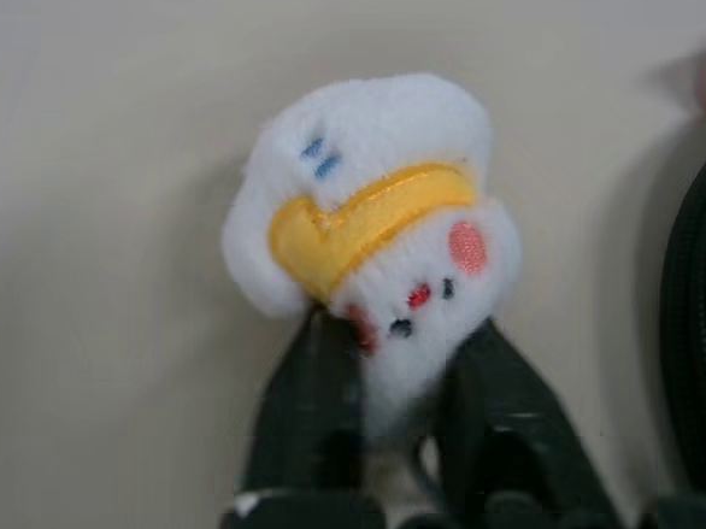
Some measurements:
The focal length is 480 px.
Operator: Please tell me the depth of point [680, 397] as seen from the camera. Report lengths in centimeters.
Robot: 9.5 centimeters
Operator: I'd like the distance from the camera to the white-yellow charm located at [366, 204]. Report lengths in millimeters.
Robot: 77 millimeters
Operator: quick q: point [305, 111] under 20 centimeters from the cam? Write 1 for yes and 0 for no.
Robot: 1
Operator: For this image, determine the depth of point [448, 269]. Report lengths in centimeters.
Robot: 7.3 centimeters
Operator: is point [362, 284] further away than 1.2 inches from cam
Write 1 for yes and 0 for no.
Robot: 1
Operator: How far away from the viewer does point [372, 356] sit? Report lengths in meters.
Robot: 0.073 meters
